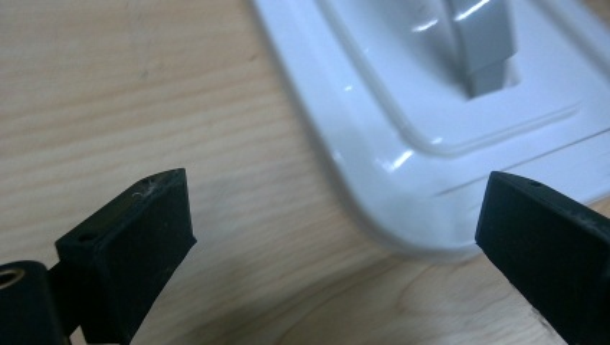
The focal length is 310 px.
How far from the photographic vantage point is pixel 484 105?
144 millimetres

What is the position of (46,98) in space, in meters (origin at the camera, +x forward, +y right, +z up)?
(0.147, -0.123, 0.035)

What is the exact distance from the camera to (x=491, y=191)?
8.3 cm

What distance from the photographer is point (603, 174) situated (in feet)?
0.45

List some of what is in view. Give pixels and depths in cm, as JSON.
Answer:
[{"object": "white lid", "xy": [446, 144], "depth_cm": 13.5}]

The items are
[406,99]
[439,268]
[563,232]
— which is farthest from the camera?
[406,99]

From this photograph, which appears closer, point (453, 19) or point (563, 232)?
point (563, 232)

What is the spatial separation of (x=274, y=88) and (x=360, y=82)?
0.139 feet

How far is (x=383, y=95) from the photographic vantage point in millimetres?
145

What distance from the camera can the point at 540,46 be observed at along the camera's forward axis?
0.17 metres

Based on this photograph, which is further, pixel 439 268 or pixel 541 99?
pixel 541 99

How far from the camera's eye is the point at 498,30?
0.432 feet

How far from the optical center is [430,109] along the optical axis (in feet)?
0.47

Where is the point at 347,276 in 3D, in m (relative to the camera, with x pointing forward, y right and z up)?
(0.119, 0.016, -0.040)

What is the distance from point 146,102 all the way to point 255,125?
0.178 feet

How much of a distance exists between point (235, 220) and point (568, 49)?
202 mm

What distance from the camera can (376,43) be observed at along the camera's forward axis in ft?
0.53

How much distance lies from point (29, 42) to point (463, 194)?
0.23 metres
